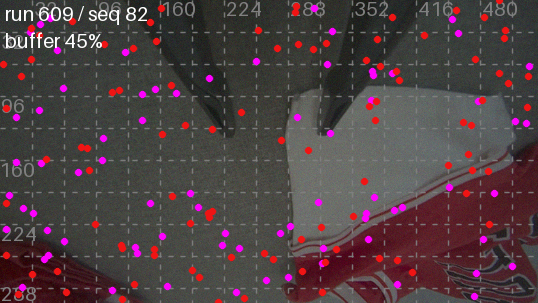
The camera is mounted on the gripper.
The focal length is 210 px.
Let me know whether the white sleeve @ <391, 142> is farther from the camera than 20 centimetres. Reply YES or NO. NO
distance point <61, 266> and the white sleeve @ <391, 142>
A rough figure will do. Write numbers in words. twenty-five centimetres
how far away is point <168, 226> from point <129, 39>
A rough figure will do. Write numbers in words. twelve centimetres
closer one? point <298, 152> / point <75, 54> point <75, 54>
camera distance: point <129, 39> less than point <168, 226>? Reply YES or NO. YES
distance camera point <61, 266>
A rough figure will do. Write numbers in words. fifteen centimetres
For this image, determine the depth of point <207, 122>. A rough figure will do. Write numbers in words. eleven centimetres
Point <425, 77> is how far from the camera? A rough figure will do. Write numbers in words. eleven centimetres
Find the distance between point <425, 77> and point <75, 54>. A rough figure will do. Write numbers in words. seventeen centimetres
